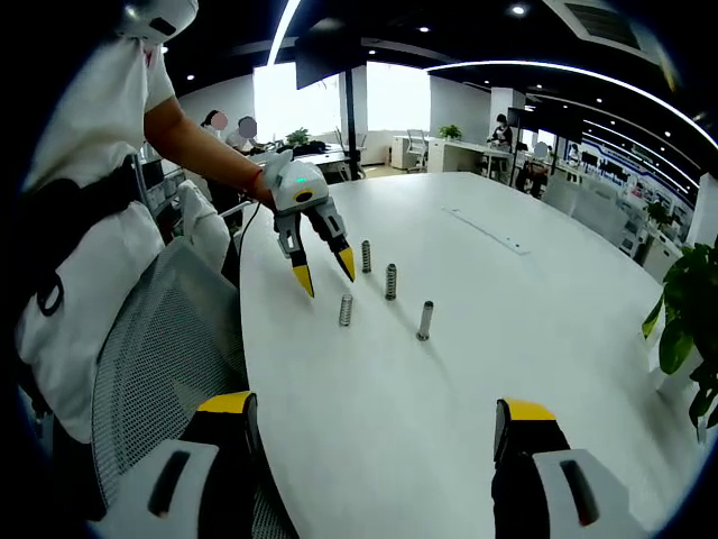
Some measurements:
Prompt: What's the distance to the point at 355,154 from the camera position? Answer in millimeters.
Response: 1035 millimeters

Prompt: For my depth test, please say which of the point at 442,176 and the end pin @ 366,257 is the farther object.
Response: The point at 442,176

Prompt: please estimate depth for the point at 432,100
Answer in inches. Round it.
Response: 167 inches

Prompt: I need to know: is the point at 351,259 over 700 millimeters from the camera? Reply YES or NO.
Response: NO

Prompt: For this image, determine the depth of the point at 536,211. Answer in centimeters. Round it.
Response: 73 centimeters

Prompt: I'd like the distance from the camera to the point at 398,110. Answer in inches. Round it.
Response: 167 inches

